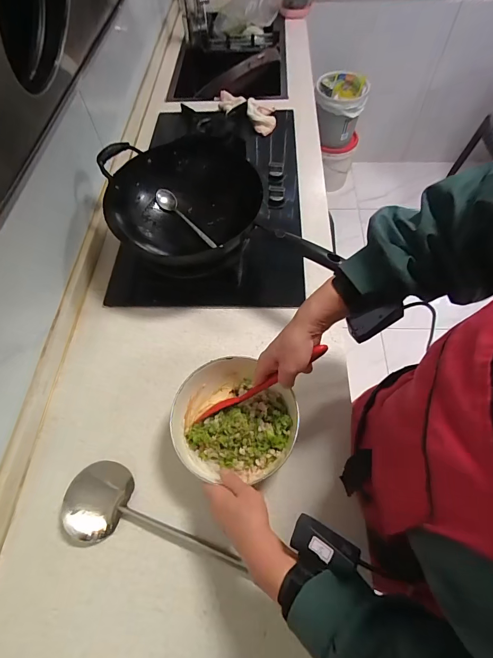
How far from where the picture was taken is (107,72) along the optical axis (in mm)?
950

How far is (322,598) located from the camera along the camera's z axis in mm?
338

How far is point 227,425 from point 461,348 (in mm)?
355

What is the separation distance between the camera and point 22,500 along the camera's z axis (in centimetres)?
56.2

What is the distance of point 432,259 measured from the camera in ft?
1.25

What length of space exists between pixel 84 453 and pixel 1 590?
20.5 cm

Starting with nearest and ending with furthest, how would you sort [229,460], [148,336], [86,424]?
[229,460]
[86,424]
[148,336]

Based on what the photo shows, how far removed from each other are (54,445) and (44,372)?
0.439ft

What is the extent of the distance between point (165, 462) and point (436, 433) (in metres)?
0.46

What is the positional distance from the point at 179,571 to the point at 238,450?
0.629ft

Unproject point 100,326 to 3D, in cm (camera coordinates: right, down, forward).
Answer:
(-30.6, -0.5, 71.9)

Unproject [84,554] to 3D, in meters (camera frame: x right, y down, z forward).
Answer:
(-0.249, 0.345, 0.526)

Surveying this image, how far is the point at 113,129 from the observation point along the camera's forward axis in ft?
3.40

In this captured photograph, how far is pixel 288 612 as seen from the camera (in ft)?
1.14

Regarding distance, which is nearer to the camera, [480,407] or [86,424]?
[480,407]

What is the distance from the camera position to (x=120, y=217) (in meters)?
0.69

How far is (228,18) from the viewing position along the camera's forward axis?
3.928 ft

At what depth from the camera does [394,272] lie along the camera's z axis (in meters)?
0.39

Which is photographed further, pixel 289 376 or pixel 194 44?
pixel 194 44

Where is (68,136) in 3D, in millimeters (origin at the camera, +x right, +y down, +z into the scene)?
(-380, -410, 730)

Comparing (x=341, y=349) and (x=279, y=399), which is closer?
(x=279, y=399)

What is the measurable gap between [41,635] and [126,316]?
52.0cm

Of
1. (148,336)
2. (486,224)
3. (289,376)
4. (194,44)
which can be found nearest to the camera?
(486,224)
